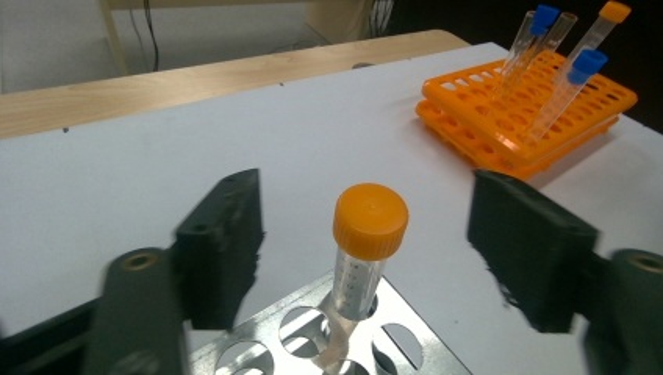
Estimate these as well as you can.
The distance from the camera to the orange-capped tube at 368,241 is 9.1 cm.
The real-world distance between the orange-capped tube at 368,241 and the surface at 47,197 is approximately 24.4 cm.
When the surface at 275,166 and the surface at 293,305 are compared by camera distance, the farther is the surface at 275,166.
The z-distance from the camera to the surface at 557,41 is 32.9 cm.
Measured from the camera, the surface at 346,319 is 12.5 cm away.
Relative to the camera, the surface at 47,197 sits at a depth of 22.8 cm.
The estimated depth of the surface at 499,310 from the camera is 22.4 cm.
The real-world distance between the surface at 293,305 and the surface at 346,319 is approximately 2.0 cm.
